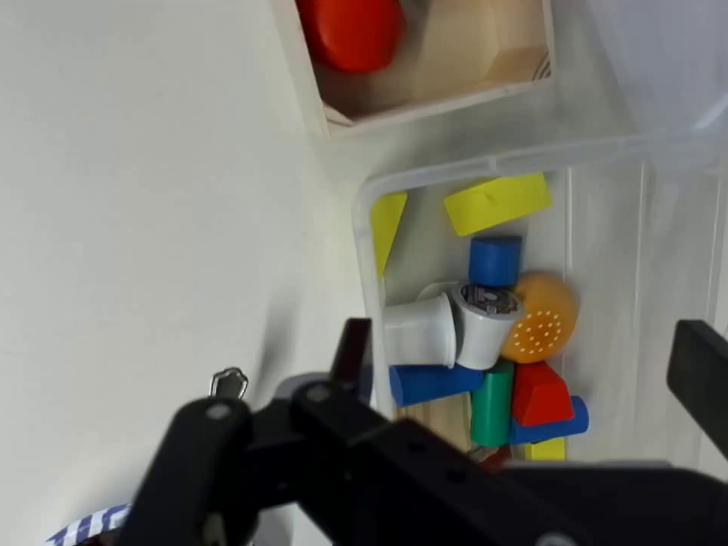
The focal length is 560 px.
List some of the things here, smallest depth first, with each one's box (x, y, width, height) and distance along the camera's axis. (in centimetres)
- yellow block: [371, 192, 36, 84]; 32.1 cm
- wooden box: [273, 0, 279, 136]; 33.3 cm
- white plastic cup: [451, 282, 72, 89]; 35.0 cm
- white plastic cup: [382, 293, 75, 75]; 35.7 cm
- yellow block: [444, 173, 107, 63]; 35.8 cm
- red block: [512, 362, 62, 65]; 39.4 cm
- orange toy bread bun: [501, 273, 77, 90]; 39.5 cm
- green cylinder block: [471, 359, 44, 88]; 39.8 cm

